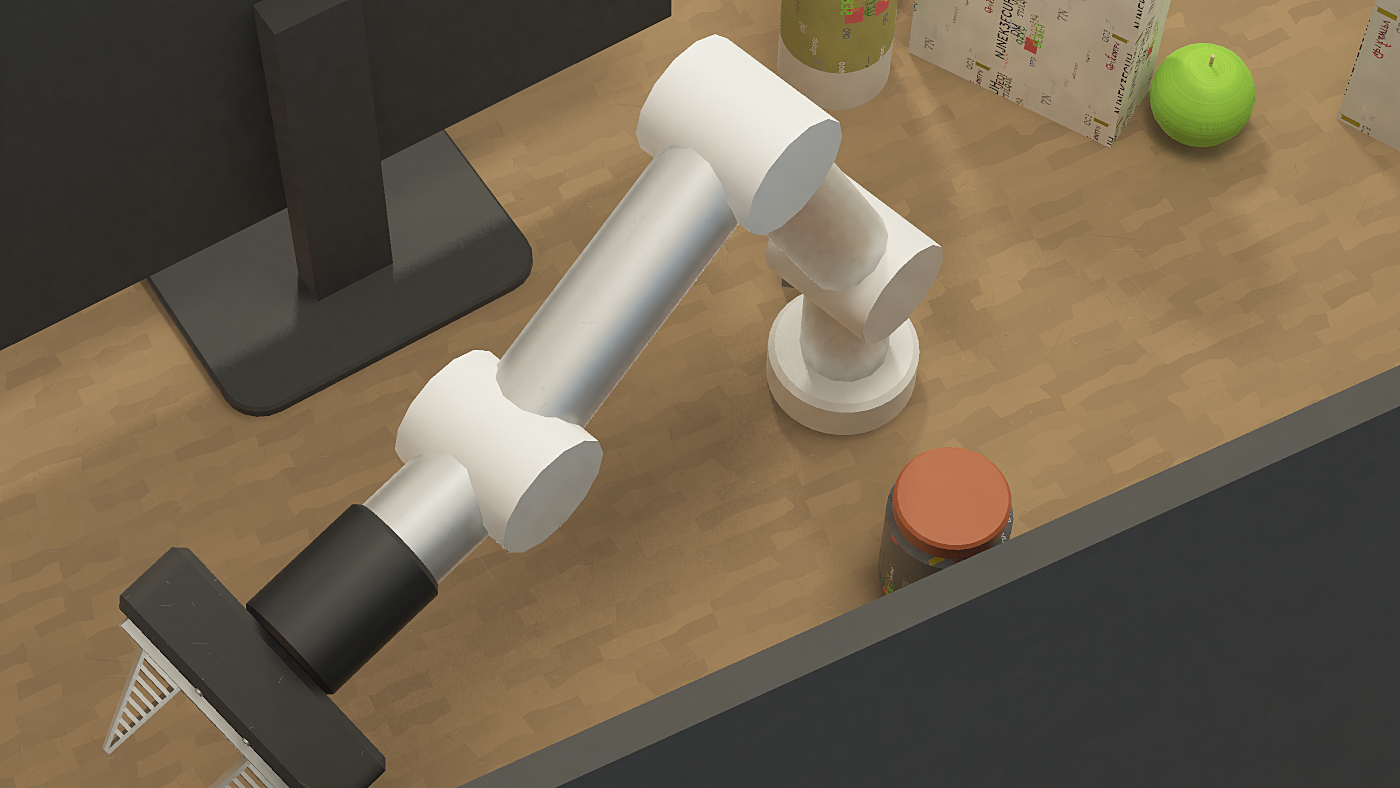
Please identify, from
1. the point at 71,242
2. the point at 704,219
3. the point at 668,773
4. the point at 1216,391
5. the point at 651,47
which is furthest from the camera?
the point at 651,47

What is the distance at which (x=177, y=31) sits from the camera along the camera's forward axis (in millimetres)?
1658

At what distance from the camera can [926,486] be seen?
1.734 metres

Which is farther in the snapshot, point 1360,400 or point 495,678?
point 495,678

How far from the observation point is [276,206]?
6.032 ft

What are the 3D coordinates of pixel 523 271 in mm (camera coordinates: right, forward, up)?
(-113, 1910, 78)

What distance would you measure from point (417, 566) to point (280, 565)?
0.347m

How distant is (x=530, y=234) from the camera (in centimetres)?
193.7

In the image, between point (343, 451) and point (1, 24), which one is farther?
point (343, 451)

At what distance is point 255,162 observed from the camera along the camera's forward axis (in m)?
1.792

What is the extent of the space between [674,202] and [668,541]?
1.203 feet

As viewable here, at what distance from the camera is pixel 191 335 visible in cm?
188.0

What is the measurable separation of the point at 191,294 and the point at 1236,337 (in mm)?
665

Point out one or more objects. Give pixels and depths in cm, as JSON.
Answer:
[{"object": "monitor", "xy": [256, 134], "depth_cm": 177.1}]

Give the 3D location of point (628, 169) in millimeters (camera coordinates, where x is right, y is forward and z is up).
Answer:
(-47, 1966, 148)

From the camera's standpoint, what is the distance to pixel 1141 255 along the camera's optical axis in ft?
6.359

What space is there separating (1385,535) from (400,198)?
682mm

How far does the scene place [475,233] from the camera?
75.77 inches
